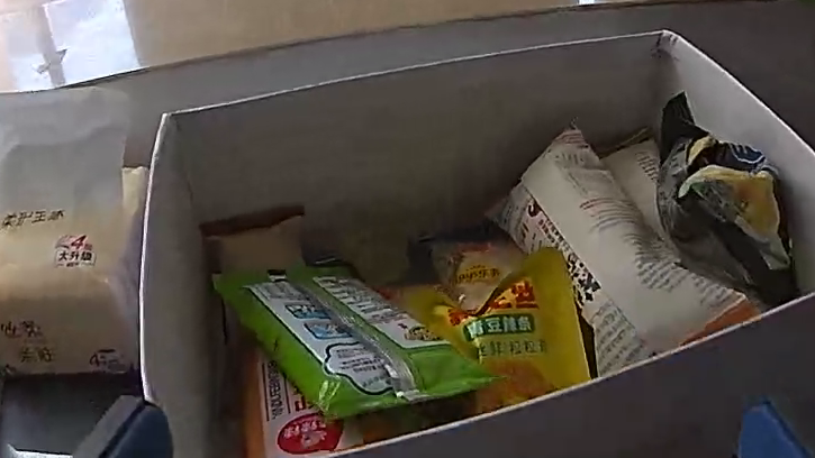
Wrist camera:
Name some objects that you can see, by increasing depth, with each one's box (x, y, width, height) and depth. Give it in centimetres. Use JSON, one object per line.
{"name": "green snack packet", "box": [214, 267, 278, 153], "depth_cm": 26.1}
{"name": "black snack bag", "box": [656, 94, 142, 212], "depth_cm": 27.8}
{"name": "white snack bag", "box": [492, 128, 269, 248], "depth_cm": 28.9}
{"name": "yellow snack packet", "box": [404, 247, 187, 166], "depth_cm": 30.0}
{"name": "white snack bag", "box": [603, 136, 64, 103], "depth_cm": 38.8}

